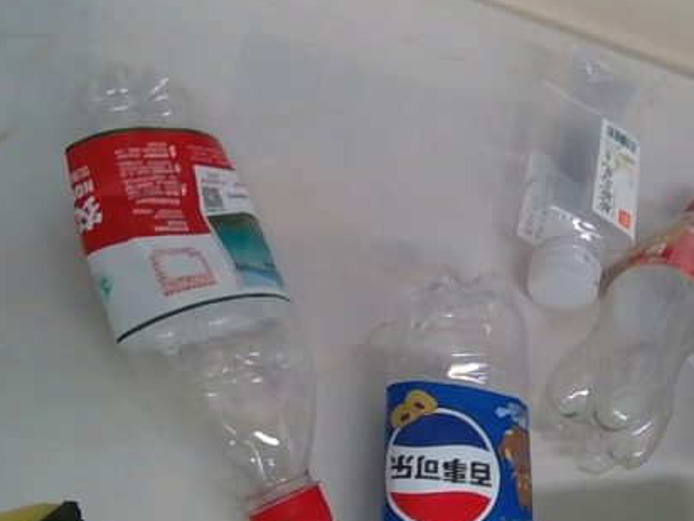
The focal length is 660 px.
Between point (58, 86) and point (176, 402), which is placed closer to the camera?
point (176, 402)

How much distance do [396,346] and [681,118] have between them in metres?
0.366

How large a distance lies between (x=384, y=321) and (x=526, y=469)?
0.107 m

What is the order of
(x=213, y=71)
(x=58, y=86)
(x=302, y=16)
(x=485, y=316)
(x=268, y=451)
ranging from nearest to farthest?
(x=268, y=451), (x=485, y=316), (x=58, y=86), (x=213, y=71), (x=302, y=16)

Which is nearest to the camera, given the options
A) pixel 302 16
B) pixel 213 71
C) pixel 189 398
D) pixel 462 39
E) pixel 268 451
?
pixel 268 451

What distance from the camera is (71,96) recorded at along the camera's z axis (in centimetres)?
36.2

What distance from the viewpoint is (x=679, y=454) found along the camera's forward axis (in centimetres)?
37.1

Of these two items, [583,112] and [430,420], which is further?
[583,112]

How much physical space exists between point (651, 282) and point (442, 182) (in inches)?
5.45

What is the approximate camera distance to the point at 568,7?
0.557 metres

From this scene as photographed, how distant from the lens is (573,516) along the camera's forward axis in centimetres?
33.0

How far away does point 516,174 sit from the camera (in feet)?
1.448

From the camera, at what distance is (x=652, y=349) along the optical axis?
33.1 centimetres

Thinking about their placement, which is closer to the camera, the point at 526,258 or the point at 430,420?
the point at 430,420

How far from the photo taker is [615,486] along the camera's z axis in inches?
13.68

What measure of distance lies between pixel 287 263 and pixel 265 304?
2.40 inches

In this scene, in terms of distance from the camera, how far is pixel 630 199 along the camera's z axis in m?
0.396

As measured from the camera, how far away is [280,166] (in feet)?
1.256

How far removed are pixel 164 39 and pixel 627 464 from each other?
345 millimetres

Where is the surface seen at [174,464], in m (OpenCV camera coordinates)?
(-0.074, 0.087, 0.286)

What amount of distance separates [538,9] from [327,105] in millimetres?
250

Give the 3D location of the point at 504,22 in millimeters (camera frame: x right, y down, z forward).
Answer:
(124, -186, 518)

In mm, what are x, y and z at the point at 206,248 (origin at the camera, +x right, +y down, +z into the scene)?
(-60, -5, 289)
